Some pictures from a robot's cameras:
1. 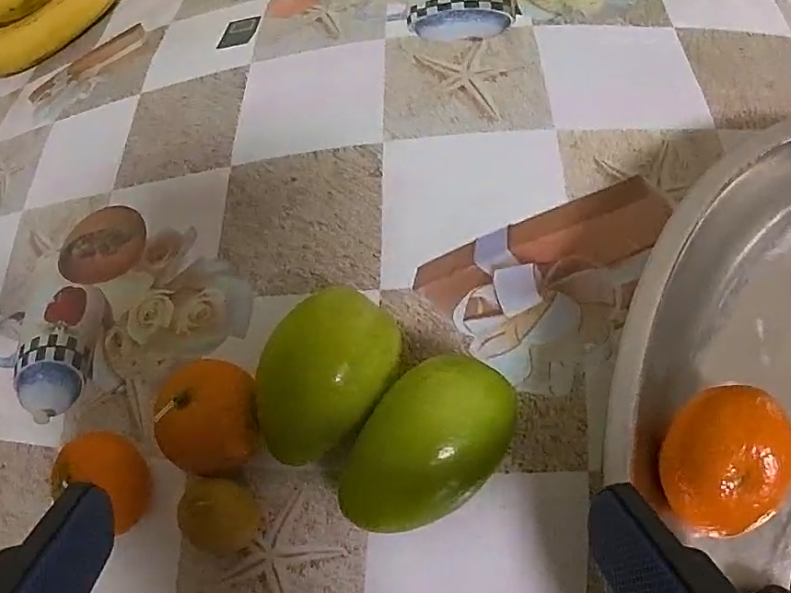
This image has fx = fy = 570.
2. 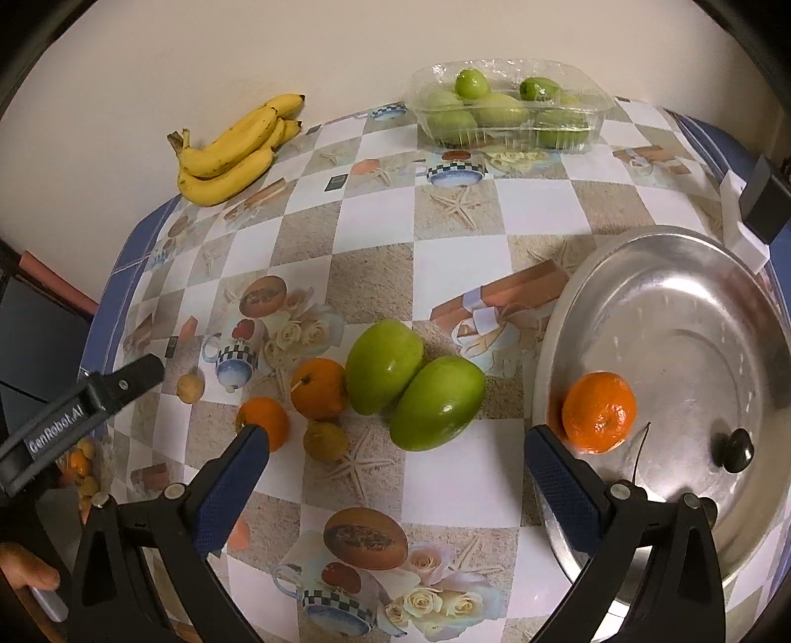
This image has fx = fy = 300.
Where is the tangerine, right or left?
right
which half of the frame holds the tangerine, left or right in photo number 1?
right
